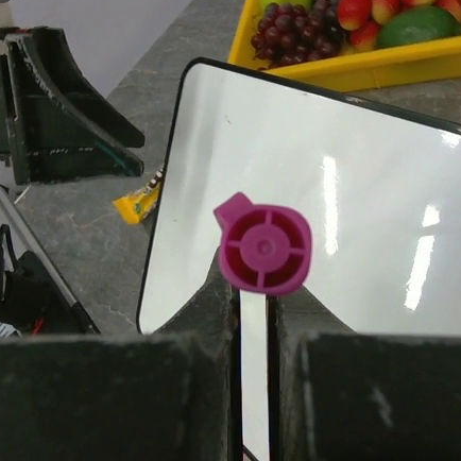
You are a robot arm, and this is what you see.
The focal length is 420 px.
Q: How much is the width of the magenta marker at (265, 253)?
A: Around 0.017 metres, I'd say.
